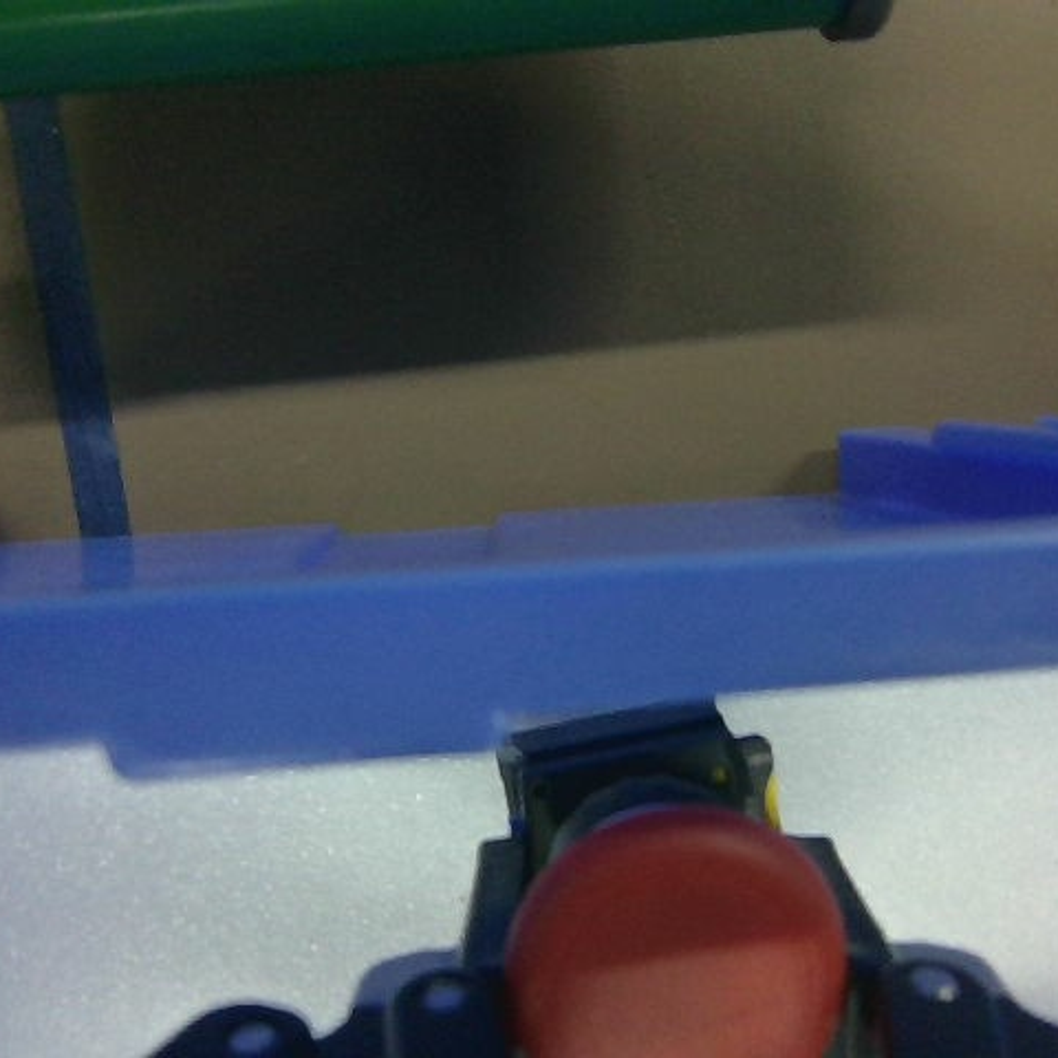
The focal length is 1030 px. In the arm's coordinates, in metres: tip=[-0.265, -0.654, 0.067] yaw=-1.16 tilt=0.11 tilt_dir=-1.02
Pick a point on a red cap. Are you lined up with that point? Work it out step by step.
Red cap: at (675, 940)
Going straight down, the gripper lands at: (655, 898)
Error right in the picture ≈ -0.005 m
Error up in the picture ≈ 0.014 m (as if seen from straight overhead; perspective puts the point's pixel below the landing spot)
Picture right, in the arm's axes = (cos(yaw), sin(yaw)) = (cos(-1.16), sin(-1.16)) = (0.399, -0.917)
Picture up, in the arm's axes = (-sin(yaw), cos(yaw)) = (0.917, 0.399)
Move = error right × picture right + error up × picture up = -0.005 × (0.399, -0.917) + 0.014 × (0.917, 0.399) = (0.011, 0.010) m
New position = tip + move = (-0.265, -0.654) + (0.011, 0.010) = (-0.254, -0.644) m
Distance to move = √(0.011² + 0.010²) = 0.015 m
Lined up (within 0.02 m)? 0.015 < 0.02, so yes
